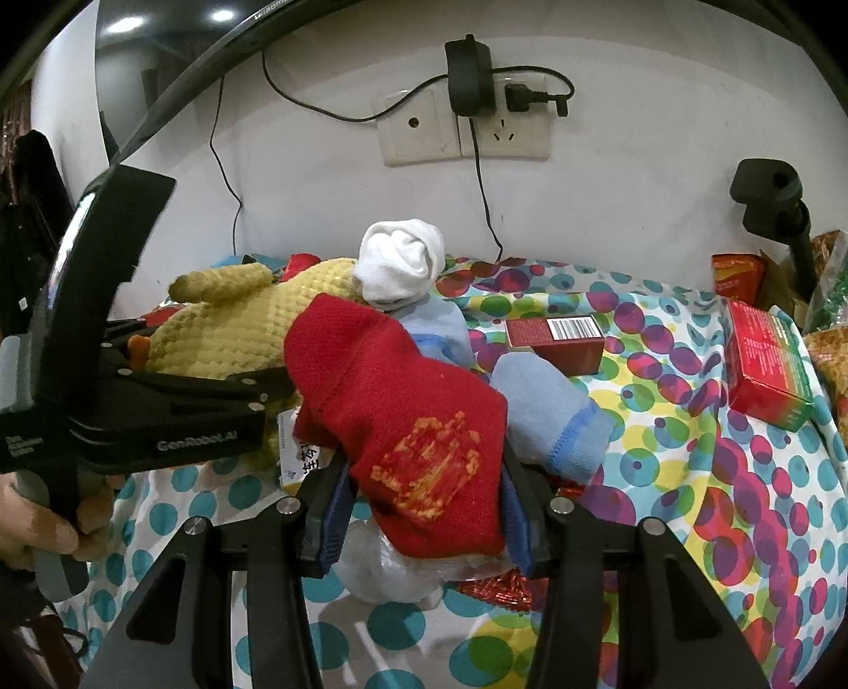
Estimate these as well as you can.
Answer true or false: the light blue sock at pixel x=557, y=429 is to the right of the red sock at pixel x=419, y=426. true
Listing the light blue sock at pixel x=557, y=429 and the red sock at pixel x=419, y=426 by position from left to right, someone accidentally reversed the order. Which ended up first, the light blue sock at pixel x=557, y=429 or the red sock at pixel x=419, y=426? the light blue sock
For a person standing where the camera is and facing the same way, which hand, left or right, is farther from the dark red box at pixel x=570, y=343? left
